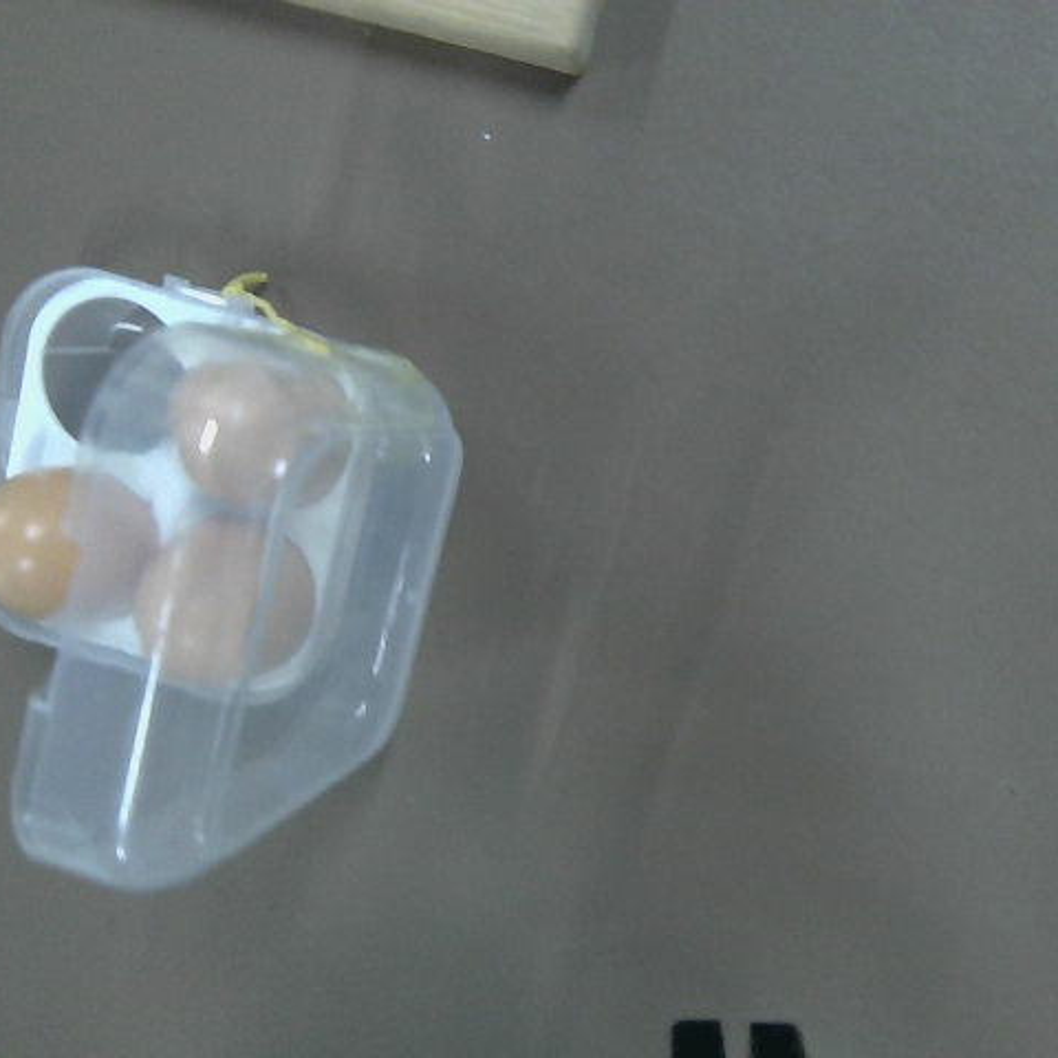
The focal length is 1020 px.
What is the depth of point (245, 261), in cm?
29.6
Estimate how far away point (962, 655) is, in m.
0.283
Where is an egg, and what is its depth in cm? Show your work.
Pixel: (29, 530)
Edges: (57, 470), (62, 609)
Size in the image = sqrt((62 - 57)^2 + (609 - 470)^2) = 139 px
Real size ≈ 3.7 cm
Depth = focal length * real size / size in the image = 1020 * 3.7 / 139 = 27.2 cm
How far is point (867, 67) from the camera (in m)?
0.268
